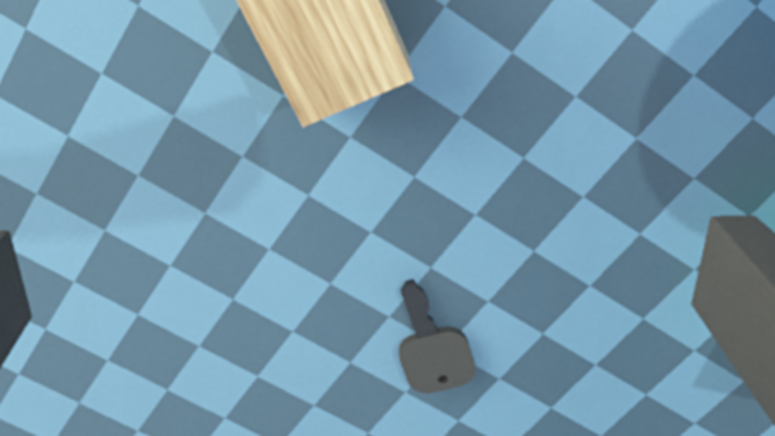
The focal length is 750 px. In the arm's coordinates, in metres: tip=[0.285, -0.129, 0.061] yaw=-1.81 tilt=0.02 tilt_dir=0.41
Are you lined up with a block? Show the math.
Block: pixel (315, 6)
Spot straight below the gripper: (359, 50)
Error right in the picture ≈ -0.012 m
Error up in the picture ≈ 0.014 m
Picture right, in the arm's axes = (cos(yaw), sin(yaw)) = (cos(-1.81), sin(-1.81)) = (-0.237, -0.972)
Picture up, in the arm's axes = (-sin(yaw), cos(yaw)) = (0.972, -0.237)
Move = error right × picture right + error up × picture up = -0.012 × (-0.237, -0.972) + 0.014 × (0.972, -0.237) = (0.016, 0.008) m
Goal = tip + move = (0.285, -0.129) + (0.016, 0.008) = (0.301, -0.121) m
Distance to move = √(0.016² + 0.008²) = 0.018 m
Lined up (within 0.02 m)? 0.018 < 0.02, so yes
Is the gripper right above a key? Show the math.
Key: pixel (433, 348)
Spot straight below the gripper: (359, 50)
Error right in the picture ≈ 0.025 m
Error up in the picture ≈ -0.121 m
Picture right, in the arm's axes = (cos(yaw), sin(yaw)) = (cos(-1.81), sin(-1.81)) = (-0.237, -0.972)
Picture up, in the arm's axes = (-sin(yaw), cos(yaw)) = (0.972, -0.237)
Move = error right × picture right + error up × picture up = 0.025 × (-0.237, -0.972) + (-0.121) × (0.972, -0.237) = (-0.124, 0.004) m
Goal = tip + move = (0.285, -0.129) + (-0.124, 0.004) = (0.161, -0.125) m
Distance to move = √((-0.124)² + 0.004²) = 0.124 m
Lined up (within 0.02 m)? 0.124 ≥ 0.02, so no
